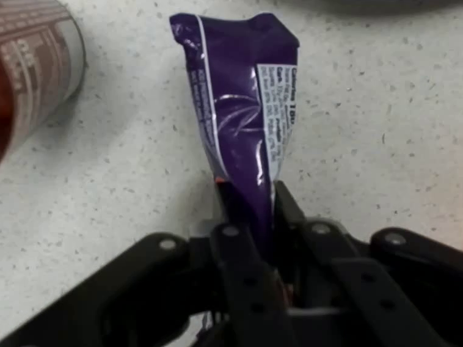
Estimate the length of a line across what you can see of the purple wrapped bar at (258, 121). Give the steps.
Physical span: about 3.2 cm
Edges: (202, 137), (295, 112)
Span in the image = sqrt((295 - 202)^2 + (137 - 112)^2) = 96 px
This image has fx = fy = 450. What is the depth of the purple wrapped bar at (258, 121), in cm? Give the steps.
Distance from the camera = focal length * physical span / span in the image = 450 * 3.2 / 96 = 15.0 cm
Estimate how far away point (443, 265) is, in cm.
10.8
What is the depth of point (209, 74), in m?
0.143
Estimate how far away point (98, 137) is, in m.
0.216
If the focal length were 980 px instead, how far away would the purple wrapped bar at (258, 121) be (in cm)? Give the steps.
Distance from the camera = focal length * physical span / span in the image = 980 * 3.2 / 96 = 32.7 cm
